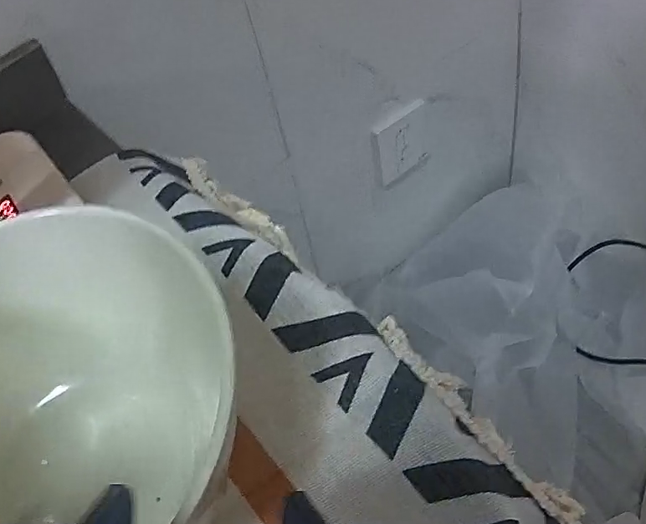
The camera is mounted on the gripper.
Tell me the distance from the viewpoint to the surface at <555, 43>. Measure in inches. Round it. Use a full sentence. In this image, the depth of the surface at <555, 43> is roughly 28in.
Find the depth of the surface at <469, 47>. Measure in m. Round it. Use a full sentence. The z-distance from the camera to the surface at <469, 47> is 0.71m.
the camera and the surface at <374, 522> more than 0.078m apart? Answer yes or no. yes
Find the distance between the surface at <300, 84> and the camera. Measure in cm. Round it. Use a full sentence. The depth of the surface at <300, 84> is 57cm.
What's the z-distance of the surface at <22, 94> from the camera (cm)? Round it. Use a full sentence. From the lens, the surface at <22, 94> is about 37cm away.
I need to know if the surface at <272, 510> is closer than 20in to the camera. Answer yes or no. yes
